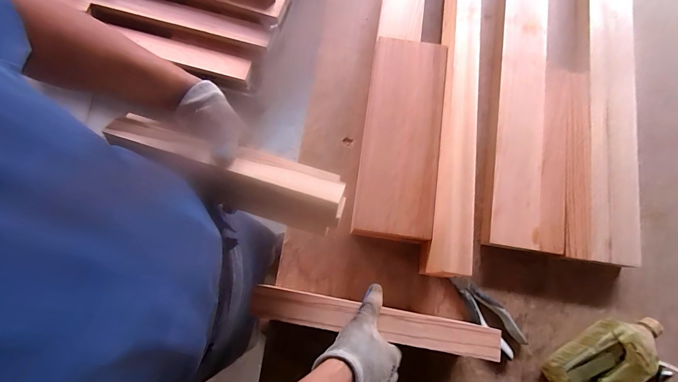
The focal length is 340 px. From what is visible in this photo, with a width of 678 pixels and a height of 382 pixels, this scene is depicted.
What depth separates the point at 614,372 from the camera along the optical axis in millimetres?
605

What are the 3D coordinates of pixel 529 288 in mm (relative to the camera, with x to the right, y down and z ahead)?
(368, 188, 651)

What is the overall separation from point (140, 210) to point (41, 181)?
6.9 cm

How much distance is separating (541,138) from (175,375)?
706mm

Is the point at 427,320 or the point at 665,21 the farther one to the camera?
the point at 665,21

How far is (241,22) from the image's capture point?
1.378 m

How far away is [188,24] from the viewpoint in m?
1.364

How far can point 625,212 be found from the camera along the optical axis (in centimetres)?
64.1

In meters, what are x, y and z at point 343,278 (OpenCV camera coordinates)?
(0.008, 0.168, 0.651)

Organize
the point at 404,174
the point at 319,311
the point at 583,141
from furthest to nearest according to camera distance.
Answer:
the point at 583,141 > the point at 404,174 > the point at 319,311

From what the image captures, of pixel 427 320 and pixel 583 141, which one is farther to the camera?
pixel 583 141

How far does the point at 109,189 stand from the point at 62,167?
0.032 metres

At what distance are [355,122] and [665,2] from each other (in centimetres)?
75.8

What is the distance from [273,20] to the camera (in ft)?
4.344

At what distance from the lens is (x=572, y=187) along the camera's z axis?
65.5 centimetres

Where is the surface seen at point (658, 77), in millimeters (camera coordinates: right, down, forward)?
(696, -247, 736)

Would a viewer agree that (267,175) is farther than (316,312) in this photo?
No

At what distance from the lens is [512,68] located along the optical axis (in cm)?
69.8

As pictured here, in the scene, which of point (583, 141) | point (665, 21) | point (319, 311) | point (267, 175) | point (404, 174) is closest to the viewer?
point (267, 175)

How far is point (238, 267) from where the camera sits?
1.985 feet

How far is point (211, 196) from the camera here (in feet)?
1.557

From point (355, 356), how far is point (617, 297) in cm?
56.0

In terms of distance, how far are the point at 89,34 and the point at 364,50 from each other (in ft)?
1.691
